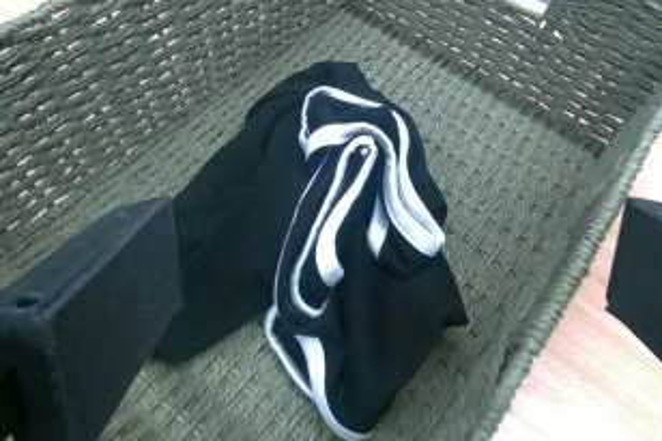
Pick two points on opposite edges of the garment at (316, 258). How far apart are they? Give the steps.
Real span ≈ 16.0 cm
Edge pixels: (207, 163), (426, 354)
Span in pixels = √((426 − 207)² + (354 − 163)²) = 291 px
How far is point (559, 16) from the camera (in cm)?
30.9
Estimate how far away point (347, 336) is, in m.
0.222
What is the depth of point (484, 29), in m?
0.351
